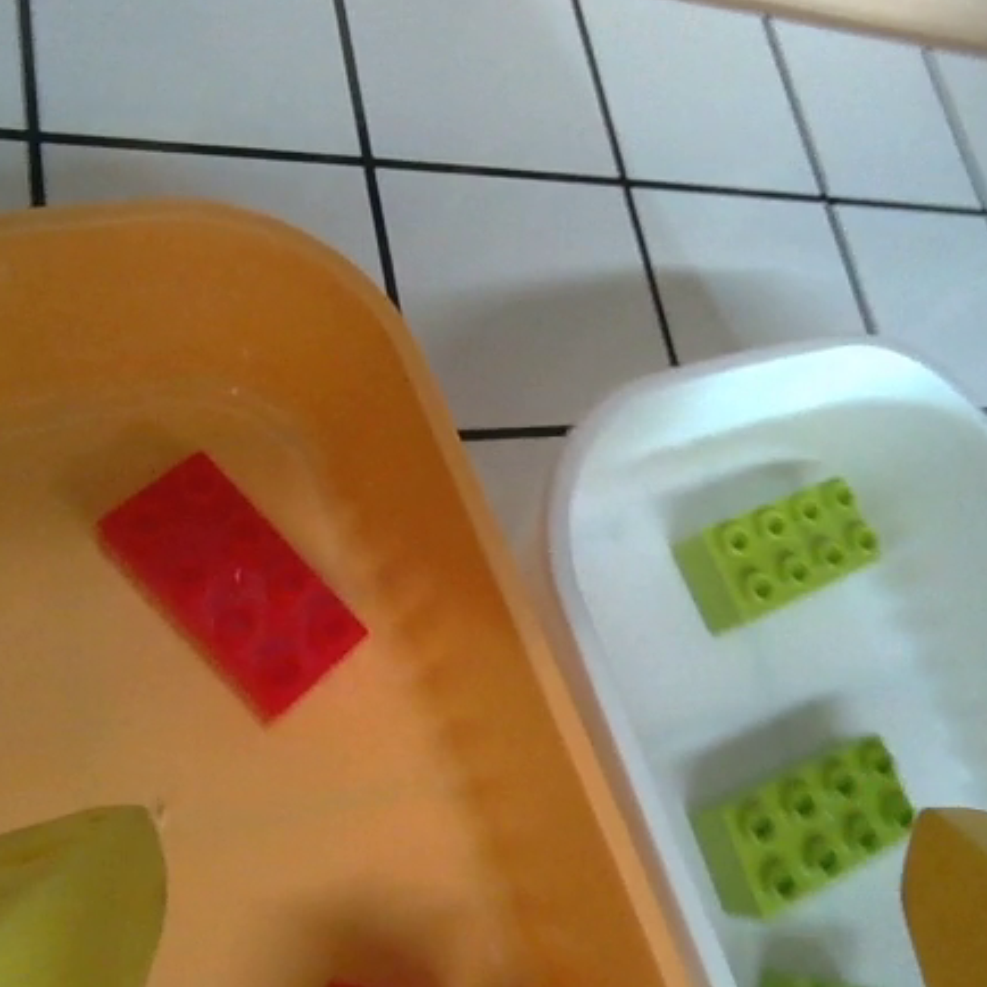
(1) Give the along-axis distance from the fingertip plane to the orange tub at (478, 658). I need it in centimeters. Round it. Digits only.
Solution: 11
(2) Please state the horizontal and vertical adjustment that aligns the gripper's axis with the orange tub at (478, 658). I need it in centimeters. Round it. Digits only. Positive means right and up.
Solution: -1, -5
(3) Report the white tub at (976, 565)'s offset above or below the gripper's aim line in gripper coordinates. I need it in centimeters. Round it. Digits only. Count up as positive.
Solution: -7
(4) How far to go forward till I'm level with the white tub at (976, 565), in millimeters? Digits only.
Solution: 182
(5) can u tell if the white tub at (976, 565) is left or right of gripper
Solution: right
